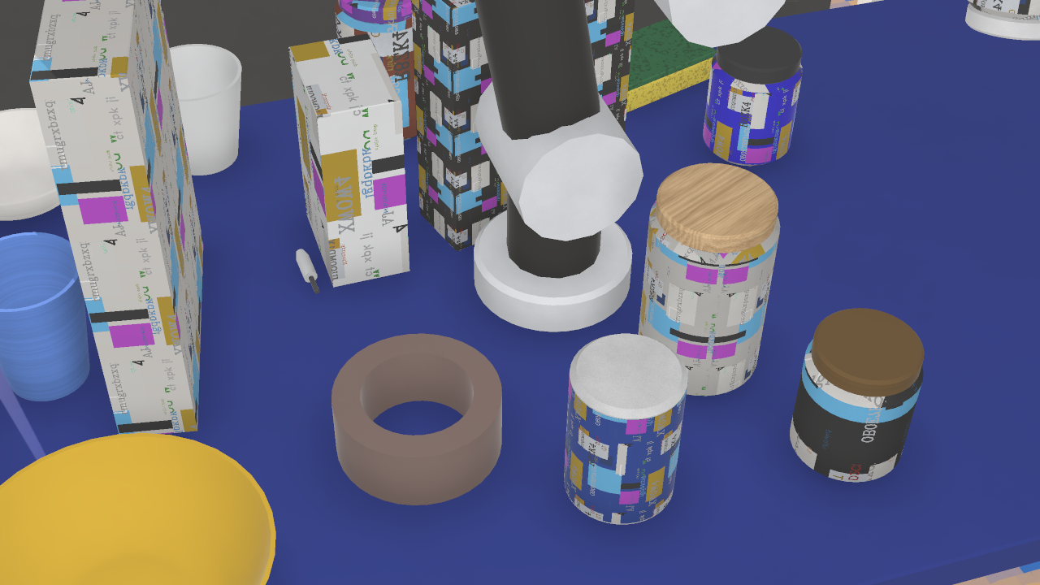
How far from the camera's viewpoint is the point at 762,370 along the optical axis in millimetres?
1072

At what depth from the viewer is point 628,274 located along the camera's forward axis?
3.632 ft

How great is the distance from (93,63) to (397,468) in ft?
1.037

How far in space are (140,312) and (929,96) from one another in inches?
29.60

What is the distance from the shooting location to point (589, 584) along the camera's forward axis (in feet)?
3.053

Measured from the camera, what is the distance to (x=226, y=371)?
1.064m

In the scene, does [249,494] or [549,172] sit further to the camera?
[549,172]

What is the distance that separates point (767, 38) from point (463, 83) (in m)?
0.297

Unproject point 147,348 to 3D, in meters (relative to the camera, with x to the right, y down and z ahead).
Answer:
(-0.244, 0.036, 0.962)

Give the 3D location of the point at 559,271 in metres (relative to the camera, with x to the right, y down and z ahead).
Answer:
(0.029, -0.015, 1.087)

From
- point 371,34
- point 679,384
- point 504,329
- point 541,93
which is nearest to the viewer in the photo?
point 679,384

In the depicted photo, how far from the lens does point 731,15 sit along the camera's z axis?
0.999m

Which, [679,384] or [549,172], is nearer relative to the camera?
[679,384]

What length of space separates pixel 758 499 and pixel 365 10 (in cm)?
50.1

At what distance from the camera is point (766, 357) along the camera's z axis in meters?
1.083

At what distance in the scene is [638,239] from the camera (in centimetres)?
117.9

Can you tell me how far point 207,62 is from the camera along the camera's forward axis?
4.043 ft
